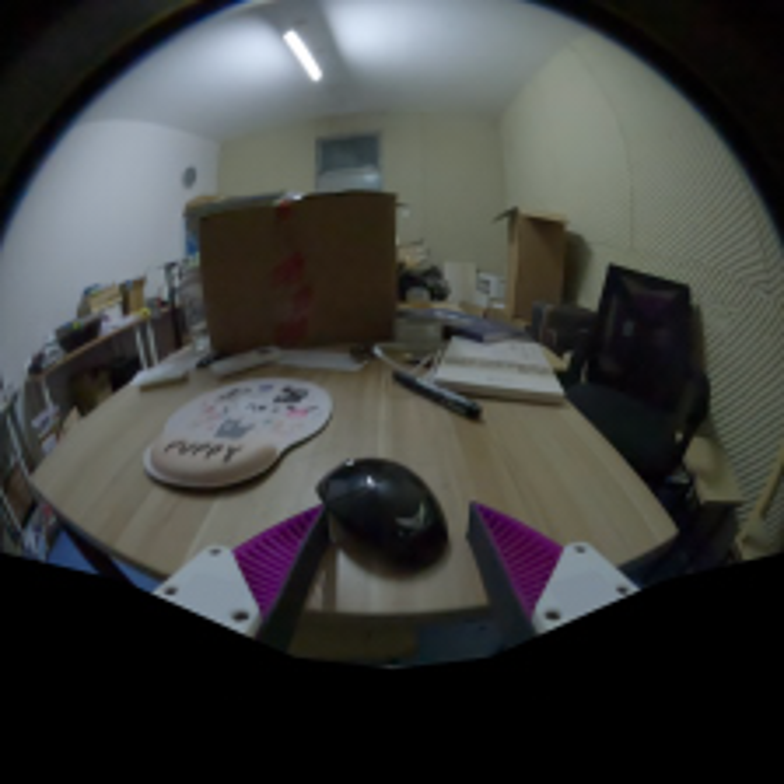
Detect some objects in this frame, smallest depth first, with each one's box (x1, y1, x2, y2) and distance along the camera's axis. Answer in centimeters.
black computer mouse: [315, 458, 448, 567], 17.5 cm
white mouse pad: [144, 378, 332, 486], 29.9 cm
black pen: [392, 371, 483, 420], 34.9 cm
white notebook: [434, 336, 564, 402], 42.6 cm
white notebook: [133, 364, 189, 388], 52.9 cm
large cardboard box: [200, 192, 396, 354], 55.6 cm
tall cardboard box: [497, 206, 567, 322], 178.4 cm

